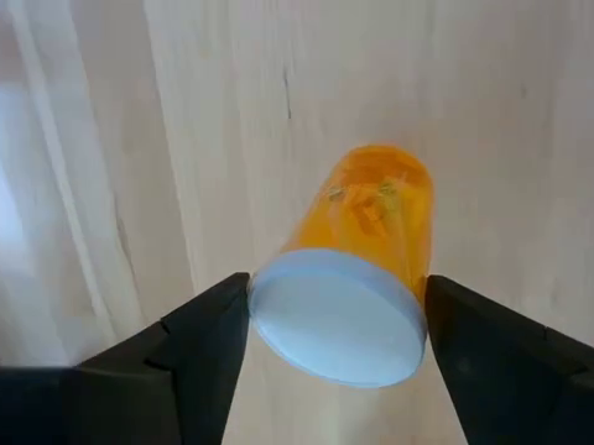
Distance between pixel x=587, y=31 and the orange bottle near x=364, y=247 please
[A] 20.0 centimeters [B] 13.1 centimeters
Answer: [B] 13.1 centimeters
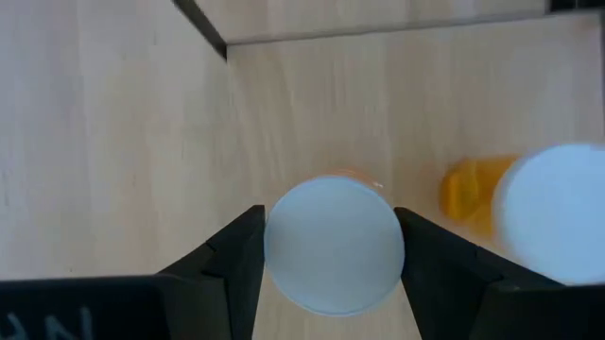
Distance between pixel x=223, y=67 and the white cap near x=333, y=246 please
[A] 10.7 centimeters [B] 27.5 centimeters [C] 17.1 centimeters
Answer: [C] 17.1 centimeters
